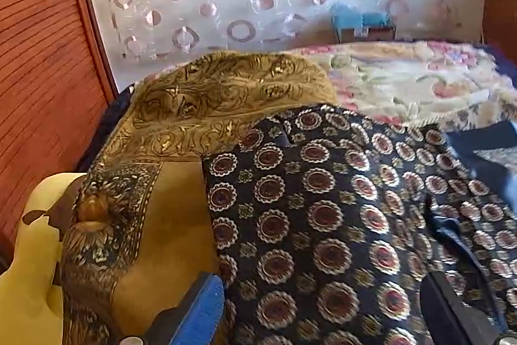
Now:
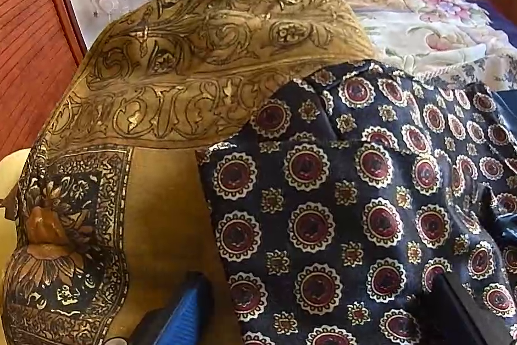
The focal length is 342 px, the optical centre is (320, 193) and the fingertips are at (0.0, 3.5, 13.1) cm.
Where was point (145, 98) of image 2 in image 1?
[174, 132]
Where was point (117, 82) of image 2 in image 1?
[155, 123]
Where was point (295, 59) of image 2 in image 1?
[275, 107]
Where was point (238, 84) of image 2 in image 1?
[236, 123]
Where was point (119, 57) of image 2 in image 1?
[157, 106]
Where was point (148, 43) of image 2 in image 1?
[178, 98]
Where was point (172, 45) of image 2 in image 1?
[195, 99]
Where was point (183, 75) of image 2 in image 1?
[200, 118]
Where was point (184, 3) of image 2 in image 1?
[204, 70]
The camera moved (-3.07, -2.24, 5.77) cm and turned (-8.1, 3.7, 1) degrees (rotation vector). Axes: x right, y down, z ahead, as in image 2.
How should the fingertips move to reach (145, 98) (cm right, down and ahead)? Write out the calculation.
In image 1: (174, 132)
Lens distortion: too large to triangulate
Depth: about 13.6 cm
Right of the camera: about -7.9 cm
Down from the camera: about -4.3 cm
From the fingertips = (right, down, depth) - fingertips = (-7.9, -4.3, 13.6) - (0.0, 3.5, 13.1) = (-7.9, -7.8, 0.5) cm
If I closed now, would that point be between the fingertips? no
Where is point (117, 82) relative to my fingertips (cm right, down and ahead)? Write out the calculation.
In image 1: (155, 123)
Lens distortion: too large to triangulate
Depth: about 14.4 cm
Right of the camera: about -10.3 cm
Down from the camera: about -5.6 cm
From the fingertips = (right, down, depth) - fingertips = (-10.3, -5.6, 14.4) - (0.0, 3.5, 13.1) = (-10.3, -9.1, 1.3) cm
If I closed now, would that point be between the fingertips? no
